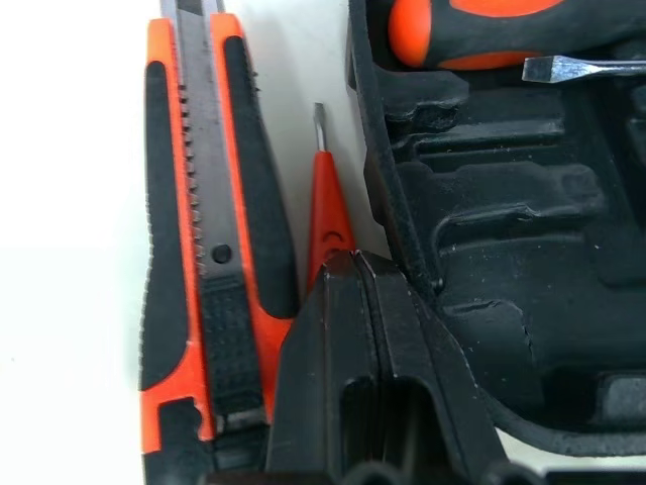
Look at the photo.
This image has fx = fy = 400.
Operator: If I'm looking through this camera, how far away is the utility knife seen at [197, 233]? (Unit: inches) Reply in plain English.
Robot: About 3.8 inches.
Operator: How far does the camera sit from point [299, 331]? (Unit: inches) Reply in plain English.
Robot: Around 2.6 inches.
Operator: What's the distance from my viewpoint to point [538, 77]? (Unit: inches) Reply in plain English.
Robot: Somewhere near 4.7 inches.
